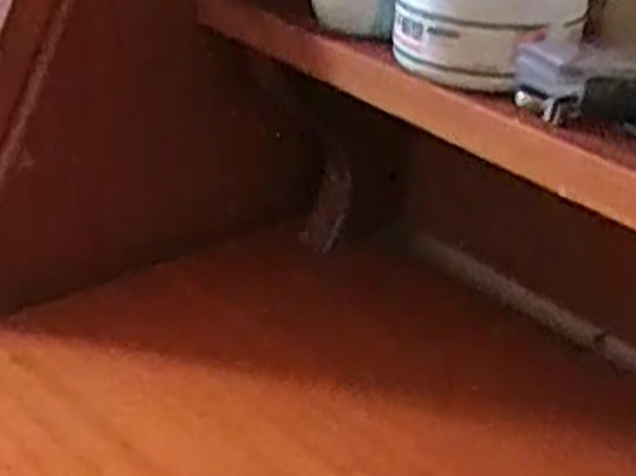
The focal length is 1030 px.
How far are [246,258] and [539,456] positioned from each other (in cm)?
30.0

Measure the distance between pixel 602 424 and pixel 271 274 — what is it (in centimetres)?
31.1

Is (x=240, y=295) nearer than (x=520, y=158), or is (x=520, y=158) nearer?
(x=520, y=158)

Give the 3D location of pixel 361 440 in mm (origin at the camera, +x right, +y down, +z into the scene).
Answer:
(22, 103, 526)

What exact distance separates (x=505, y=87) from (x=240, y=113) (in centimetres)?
17.9

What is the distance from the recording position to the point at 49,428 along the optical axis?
518 mm

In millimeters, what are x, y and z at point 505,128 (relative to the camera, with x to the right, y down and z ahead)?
(85, -49, 465)

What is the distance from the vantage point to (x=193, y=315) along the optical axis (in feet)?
2.50

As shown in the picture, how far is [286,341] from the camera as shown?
810 millimetres

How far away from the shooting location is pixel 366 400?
22.03 inches

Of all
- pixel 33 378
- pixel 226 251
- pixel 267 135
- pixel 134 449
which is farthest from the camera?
pixel 226 251

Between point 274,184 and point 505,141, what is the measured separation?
24.9 cm

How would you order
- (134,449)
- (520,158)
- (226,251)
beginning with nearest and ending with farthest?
(520,158)
(134,449)
(226,251)

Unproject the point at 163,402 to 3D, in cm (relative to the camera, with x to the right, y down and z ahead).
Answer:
(-8.0, 8.6, 54.1)

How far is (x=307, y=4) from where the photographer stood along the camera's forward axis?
0.59 meters

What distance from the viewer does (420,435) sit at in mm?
533

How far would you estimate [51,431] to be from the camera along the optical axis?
51.4 centimetres

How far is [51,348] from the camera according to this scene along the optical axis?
22.80 inches

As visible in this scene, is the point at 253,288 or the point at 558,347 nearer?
the point at 558,347

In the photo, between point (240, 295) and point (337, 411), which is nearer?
point (337, 411)

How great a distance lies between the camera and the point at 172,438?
51.5 centimetres

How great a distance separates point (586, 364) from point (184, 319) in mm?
306

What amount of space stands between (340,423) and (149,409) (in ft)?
0.32
